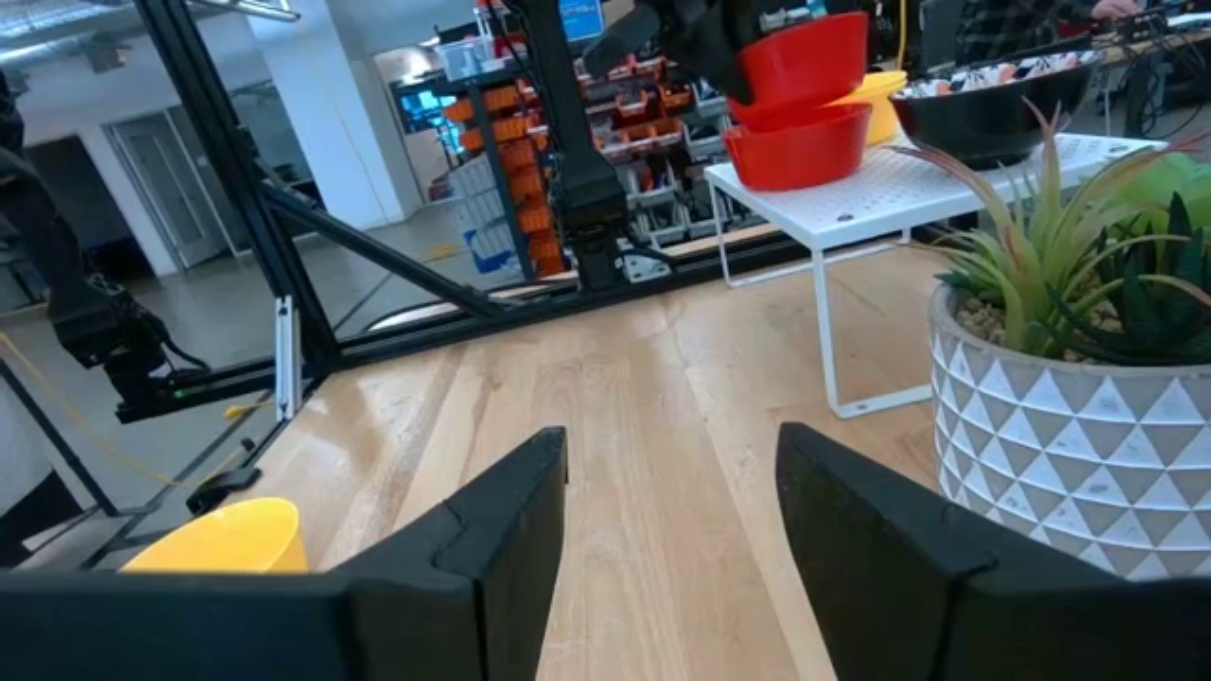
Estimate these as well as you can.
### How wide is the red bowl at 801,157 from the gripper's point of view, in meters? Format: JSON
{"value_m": 0.044}

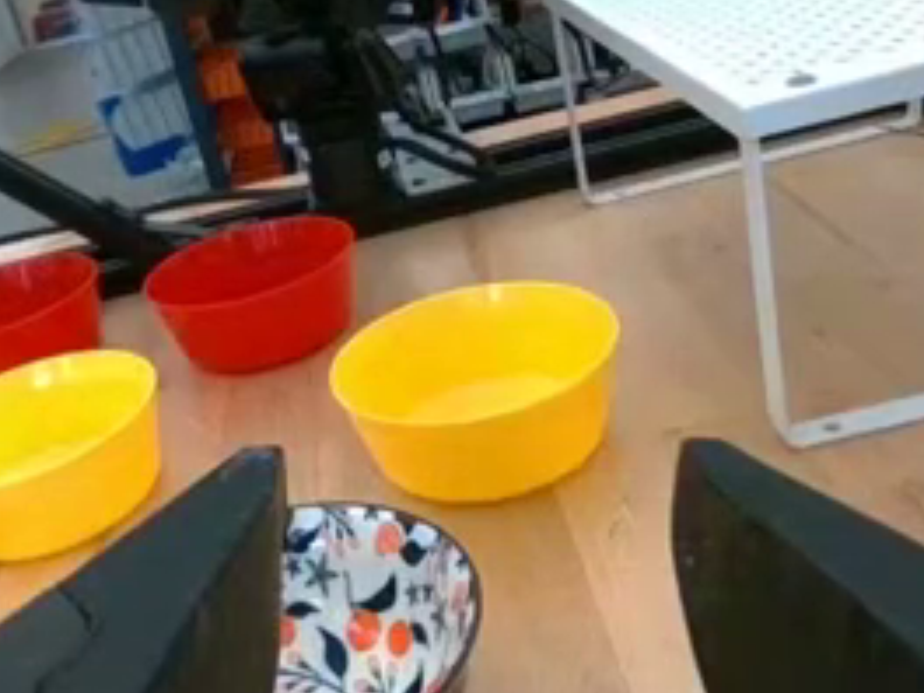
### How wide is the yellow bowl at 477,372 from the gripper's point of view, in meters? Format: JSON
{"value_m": 0.111}

